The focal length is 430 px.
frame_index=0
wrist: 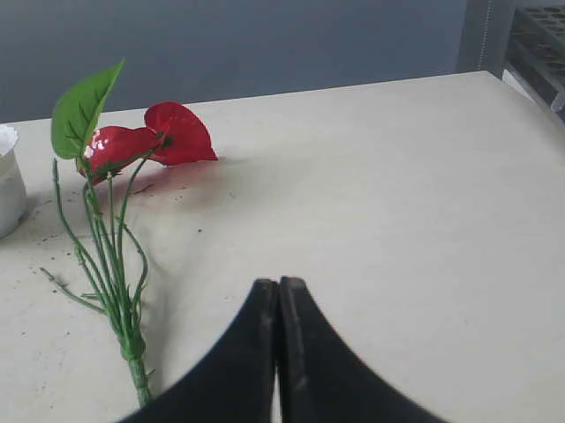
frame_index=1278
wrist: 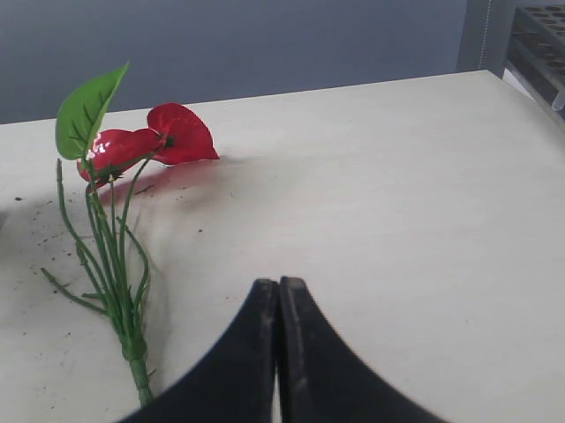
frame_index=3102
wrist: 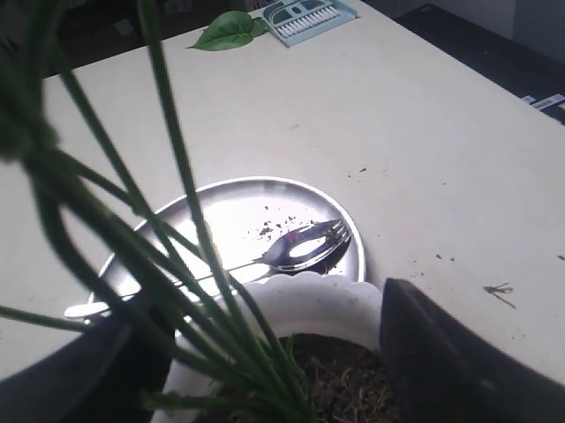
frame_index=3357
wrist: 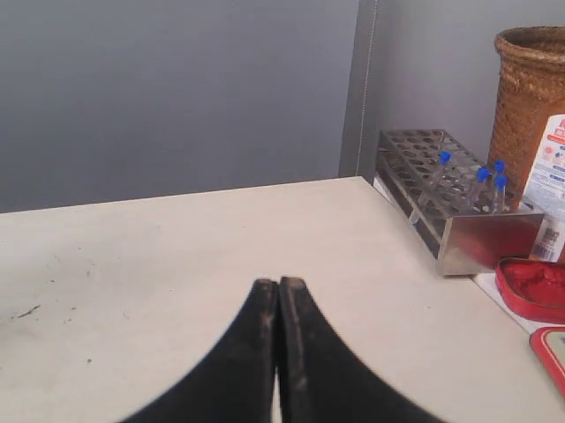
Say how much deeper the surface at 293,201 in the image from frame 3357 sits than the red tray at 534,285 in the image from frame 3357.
188 mm
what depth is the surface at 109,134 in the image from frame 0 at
471 mm
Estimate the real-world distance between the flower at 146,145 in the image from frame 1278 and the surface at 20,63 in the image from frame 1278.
607 mm
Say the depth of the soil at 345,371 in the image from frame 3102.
193 mm
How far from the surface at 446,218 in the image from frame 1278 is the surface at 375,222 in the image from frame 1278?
64 mm
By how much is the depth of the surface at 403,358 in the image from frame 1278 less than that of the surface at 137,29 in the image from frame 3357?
554 mm
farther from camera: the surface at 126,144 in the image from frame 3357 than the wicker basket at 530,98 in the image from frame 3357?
Yep
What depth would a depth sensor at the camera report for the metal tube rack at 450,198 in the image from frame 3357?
531 mm
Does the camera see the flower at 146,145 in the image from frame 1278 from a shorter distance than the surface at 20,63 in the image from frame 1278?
Yep
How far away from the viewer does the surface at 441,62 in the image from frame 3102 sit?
501 mm
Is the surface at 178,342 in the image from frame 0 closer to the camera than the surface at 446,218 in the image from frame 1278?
Yep
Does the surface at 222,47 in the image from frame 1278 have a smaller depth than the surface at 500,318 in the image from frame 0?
Nope
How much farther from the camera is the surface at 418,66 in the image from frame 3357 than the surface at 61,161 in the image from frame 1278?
506 mm
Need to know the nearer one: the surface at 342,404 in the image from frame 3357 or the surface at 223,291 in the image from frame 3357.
The surface at 342,404 in the image from frame 3357
